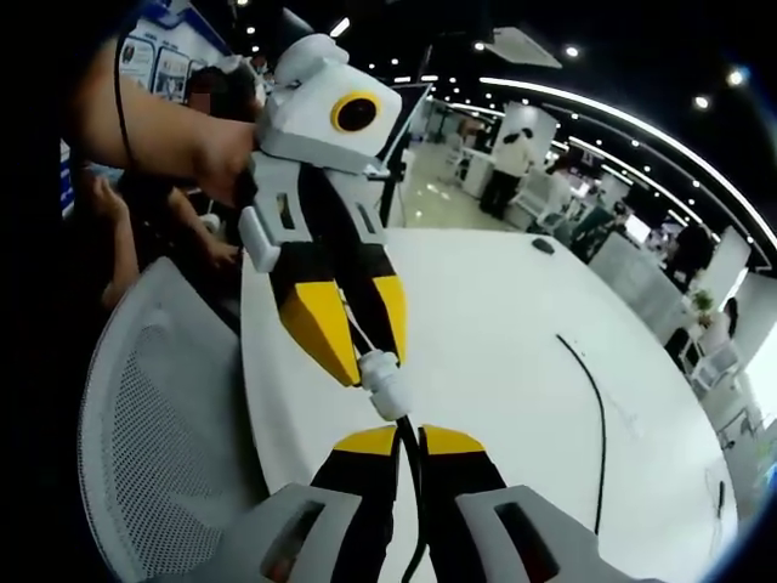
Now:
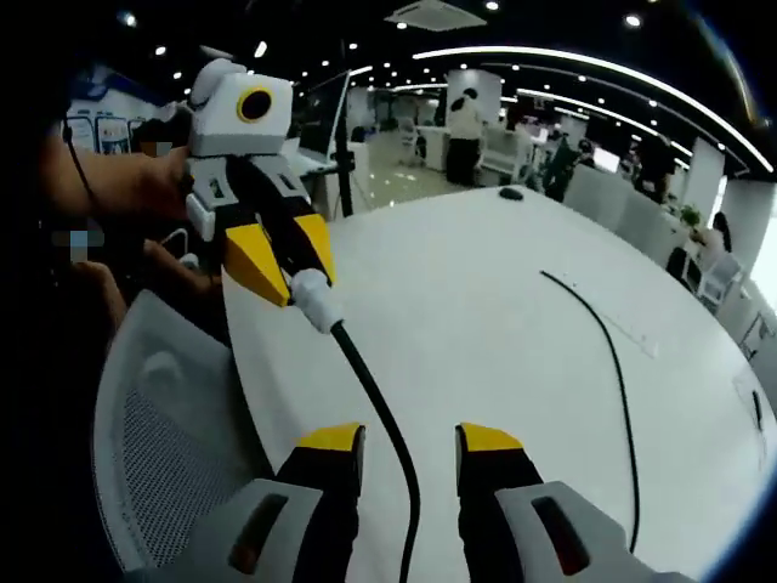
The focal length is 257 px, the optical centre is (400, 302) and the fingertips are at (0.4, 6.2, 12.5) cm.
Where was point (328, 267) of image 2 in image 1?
[400, 346]
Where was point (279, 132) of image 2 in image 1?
[369, 153]
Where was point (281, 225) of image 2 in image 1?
[356, 284]
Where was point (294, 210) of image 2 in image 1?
[373, 267]
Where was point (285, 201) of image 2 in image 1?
[364, 249]
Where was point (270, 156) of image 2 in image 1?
[351, 175]
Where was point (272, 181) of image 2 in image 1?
[351, 214]
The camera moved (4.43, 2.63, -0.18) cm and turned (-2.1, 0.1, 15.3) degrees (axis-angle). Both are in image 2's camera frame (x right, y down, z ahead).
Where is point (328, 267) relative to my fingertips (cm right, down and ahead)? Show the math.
Match in image 1: (400, 346)
Lens distortion: small
With the camera's turn undone = (400, 346) rotated by (2.1, -0.1, -15.3) degrees = (410, 335)
Disparity in x = 410 - 328 = 82 px
Pixels from centre = 410 - 400 = 10 px
Depth = (focal length * move right - pixels from centre * move ahead) / disparity = (257 * 4.43 - 10 * (-0.18)) / 82 = (1138.51 - (-1.8)) / 82 = 1140.31 / 82 = 13.9 cm
Right of the camera = (x - centre x) * depth / focal length = (328 - 400) * 13.9 / 257 = -3.9 cm
Down from the camera = (y - centre y) * depth / focal length = (267 - 302) * 13.9 / 257 = -1.9 cm
From the fingertips = (right, down, depth) - fingertips = (-3.9, -1.9, 13.9) - (0.4, 6.2, 12.5) = (-4.3, -8.1, 1.4) cm
Would the fingertips close on that exact spot? no
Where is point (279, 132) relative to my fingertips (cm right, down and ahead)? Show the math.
Match in image 1: (369, 153)
Lens distortion: too large to triangulate
Depth ≈ 14.1 cm
Right of the camera ≈ -8.7 cm
Down from the camera ≈ -12.2 cm
From the fingertips = (right, down, depth) - fingertips = (-8.7, -12.2, 14.1) - (0.4, 6.2, 12.5) = (-9.1, -18.4, 1.6) cm
Would the fingertips close on that exact spot? no
